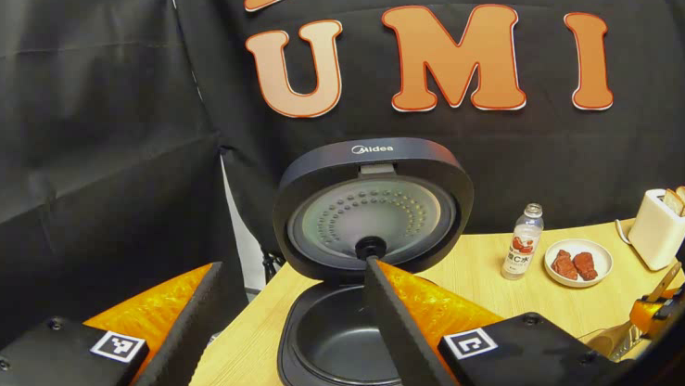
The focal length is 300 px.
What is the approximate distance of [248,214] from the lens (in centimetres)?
115.7

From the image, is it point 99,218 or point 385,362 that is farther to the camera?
point 99,218

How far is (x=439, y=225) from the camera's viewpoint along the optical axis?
340 mm

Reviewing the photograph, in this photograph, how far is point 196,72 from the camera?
886mm

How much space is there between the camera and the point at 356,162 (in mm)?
256

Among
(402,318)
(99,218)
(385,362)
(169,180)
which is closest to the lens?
(402,318)

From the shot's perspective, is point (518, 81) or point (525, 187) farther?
point (525, 187)

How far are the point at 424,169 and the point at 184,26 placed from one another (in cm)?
105.8

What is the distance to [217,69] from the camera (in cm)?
88.3

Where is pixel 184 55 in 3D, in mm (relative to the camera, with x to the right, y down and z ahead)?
(-555, -551, 842)

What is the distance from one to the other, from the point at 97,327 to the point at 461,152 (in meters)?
0.774

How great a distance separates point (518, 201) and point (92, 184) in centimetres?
107.9

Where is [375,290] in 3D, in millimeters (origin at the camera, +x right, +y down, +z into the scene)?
(18, 55, 139)

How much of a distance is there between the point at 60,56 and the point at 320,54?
0.703 meters

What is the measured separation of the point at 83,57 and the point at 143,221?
1.750 feet

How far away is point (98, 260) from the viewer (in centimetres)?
52.6

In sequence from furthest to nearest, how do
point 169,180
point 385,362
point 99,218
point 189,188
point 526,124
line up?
1. point 189,188
2. point 169,180
3. point 526,124
4. point 99,218
5. point 385,362

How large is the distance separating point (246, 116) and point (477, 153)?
76.3 centimetres

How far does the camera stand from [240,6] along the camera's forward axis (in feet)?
2.435

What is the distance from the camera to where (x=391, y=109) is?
736 mm

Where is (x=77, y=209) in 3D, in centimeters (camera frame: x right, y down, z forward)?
(-58.2, 7.3, 47.1)

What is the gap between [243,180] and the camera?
108.6cm
